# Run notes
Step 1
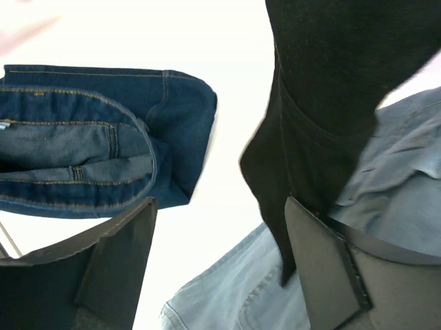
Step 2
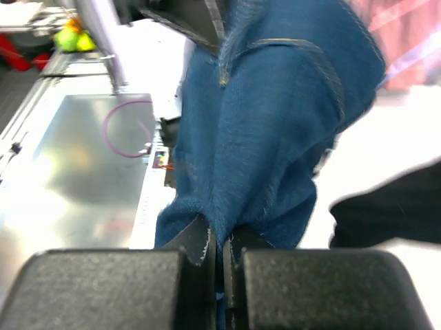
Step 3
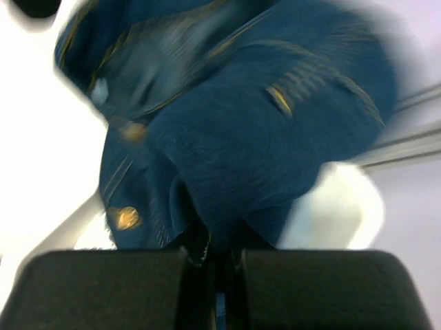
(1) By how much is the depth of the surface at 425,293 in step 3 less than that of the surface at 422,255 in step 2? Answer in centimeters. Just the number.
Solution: 20.7
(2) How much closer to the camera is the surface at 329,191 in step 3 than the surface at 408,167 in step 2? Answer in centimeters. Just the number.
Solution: 30.1
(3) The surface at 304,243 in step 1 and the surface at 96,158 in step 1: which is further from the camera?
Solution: surface at 96,158 in step 1
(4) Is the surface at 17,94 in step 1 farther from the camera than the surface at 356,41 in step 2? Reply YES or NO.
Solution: YES
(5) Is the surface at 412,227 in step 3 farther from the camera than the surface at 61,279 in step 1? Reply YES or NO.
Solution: YES
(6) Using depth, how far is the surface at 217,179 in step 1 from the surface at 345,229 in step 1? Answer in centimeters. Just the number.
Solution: 37.3
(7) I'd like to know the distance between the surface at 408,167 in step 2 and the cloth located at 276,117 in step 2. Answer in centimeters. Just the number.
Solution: 72.4
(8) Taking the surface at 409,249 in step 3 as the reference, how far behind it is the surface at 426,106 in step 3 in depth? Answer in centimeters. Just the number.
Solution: 23.0
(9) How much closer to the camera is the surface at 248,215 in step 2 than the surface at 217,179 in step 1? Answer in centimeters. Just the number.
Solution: 36.5
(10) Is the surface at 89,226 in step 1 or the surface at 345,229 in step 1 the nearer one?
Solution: surface at 345,229 in step 1
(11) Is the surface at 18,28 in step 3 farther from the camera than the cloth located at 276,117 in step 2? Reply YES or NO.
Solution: YES
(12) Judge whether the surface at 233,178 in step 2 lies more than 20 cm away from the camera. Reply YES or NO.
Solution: NO
